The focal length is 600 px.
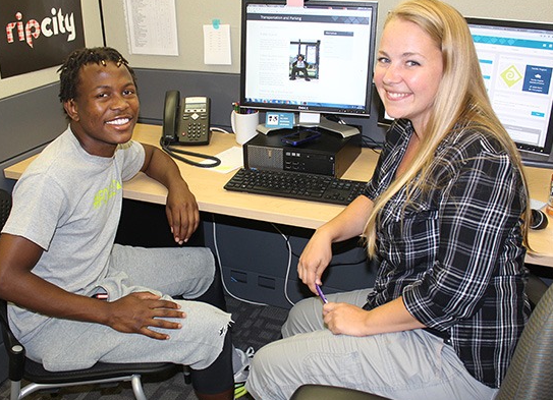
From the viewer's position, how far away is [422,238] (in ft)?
3.92

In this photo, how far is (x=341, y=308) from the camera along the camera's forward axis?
4.21ft

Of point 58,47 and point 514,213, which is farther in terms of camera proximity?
point 58,47

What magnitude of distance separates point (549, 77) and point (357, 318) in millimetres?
850

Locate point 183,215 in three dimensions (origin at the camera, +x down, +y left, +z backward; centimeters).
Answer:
(4, 25, -163)

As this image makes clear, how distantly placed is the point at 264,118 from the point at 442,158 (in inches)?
44.3

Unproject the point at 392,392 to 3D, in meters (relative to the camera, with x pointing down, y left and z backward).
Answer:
(0.38, -0.23, -1.17)

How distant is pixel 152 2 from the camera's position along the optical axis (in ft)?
7.18

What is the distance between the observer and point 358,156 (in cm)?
198

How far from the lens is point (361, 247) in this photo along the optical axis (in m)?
2.20

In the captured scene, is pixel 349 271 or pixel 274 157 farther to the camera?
pixel 349 271

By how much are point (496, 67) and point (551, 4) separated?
28 centimetres

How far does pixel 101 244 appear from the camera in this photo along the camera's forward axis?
5.09ft

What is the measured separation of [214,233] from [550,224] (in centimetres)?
135

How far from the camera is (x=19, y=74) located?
6.39 feet

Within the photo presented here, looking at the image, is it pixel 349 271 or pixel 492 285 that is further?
pixel 349 271

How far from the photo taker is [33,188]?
1.34 m

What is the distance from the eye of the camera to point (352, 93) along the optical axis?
1890mm

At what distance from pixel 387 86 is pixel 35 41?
128cm

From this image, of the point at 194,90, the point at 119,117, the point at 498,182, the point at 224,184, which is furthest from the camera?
the point at 194,90

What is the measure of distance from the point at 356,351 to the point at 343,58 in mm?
990

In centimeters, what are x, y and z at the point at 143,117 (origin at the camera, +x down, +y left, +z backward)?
(-33, 53, -237)

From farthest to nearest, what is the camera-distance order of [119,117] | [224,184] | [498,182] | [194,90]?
[194,90]
[224,184]
[119,117]
[498,182]
